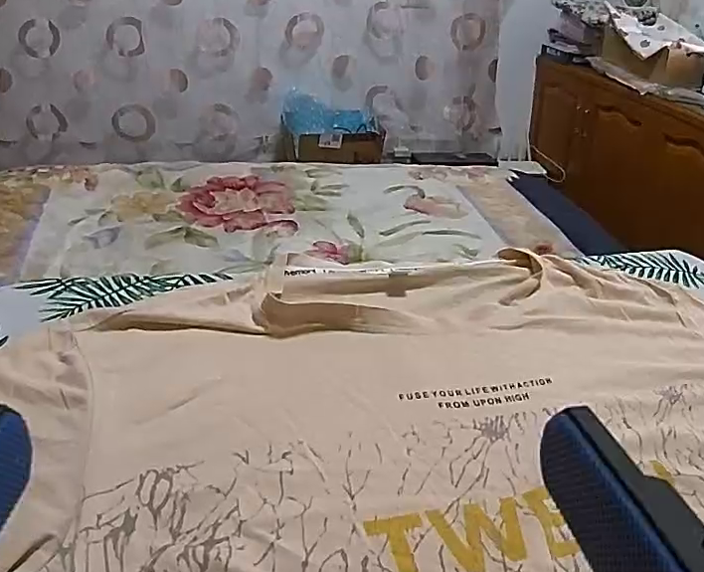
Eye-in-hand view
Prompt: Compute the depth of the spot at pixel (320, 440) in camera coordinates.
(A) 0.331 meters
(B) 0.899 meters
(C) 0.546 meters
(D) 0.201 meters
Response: A

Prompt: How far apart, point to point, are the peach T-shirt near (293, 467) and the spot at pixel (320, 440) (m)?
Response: 0.025 meters.

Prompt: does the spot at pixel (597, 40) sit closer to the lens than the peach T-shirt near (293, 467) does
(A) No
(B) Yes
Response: A

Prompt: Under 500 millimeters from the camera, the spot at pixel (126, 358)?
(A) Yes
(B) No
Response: A

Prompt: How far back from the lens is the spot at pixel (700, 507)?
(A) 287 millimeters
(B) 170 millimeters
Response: A

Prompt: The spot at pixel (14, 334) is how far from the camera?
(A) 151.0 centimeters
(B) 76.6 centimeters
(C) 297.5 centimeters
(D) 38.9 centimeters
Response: D

